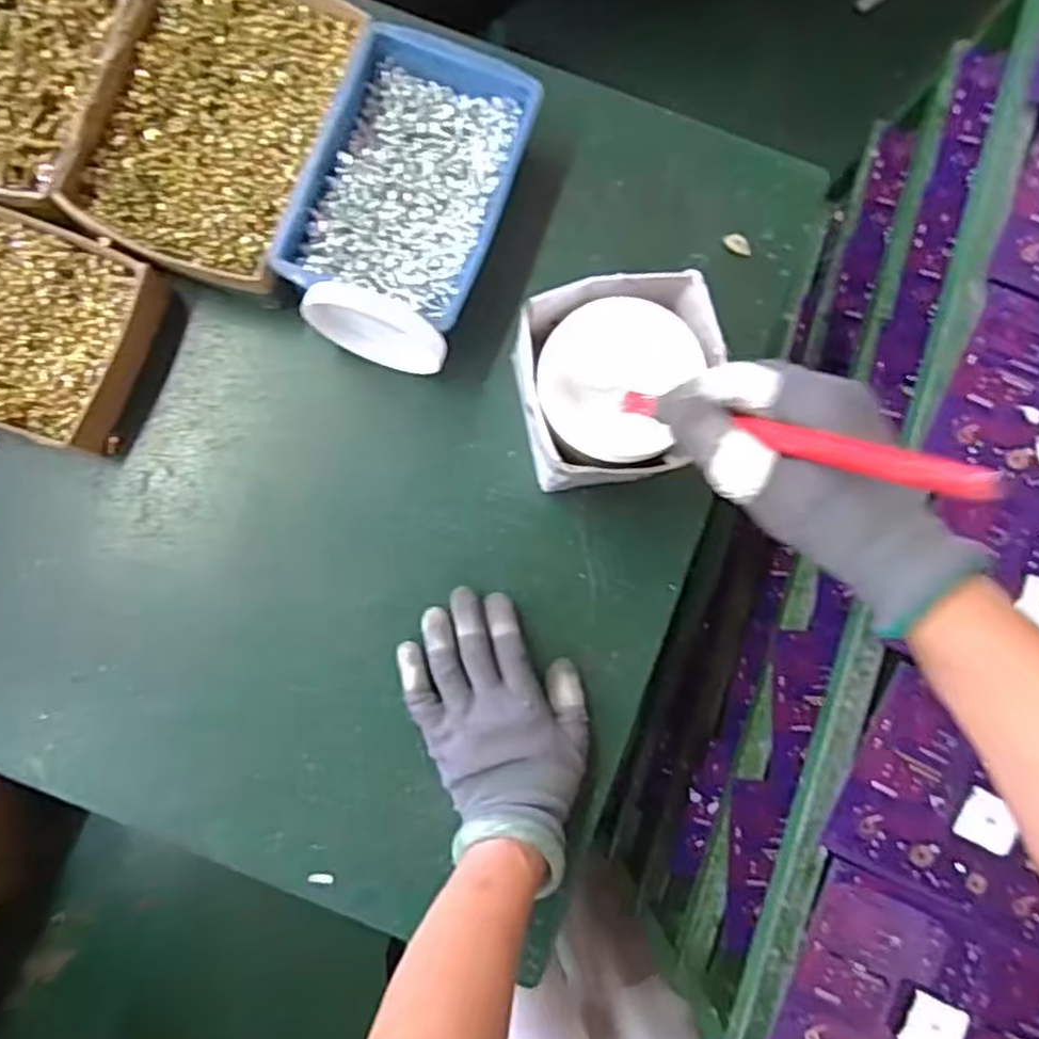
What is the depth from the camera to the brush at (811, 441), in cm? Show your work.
Opposite edges: (623, 396), (1001, 492)
Physical size parallel to the image plane ≈ 19.8 cm
Size in pixels = √((1001 − 623)² + (492 − 396)²) = 390 px
Focal length ≈ 750 px
Distance from the camera = focal length × physical size ÷ size in pixels = 750 × 19.8 ÷ 390 = 38.1 cm
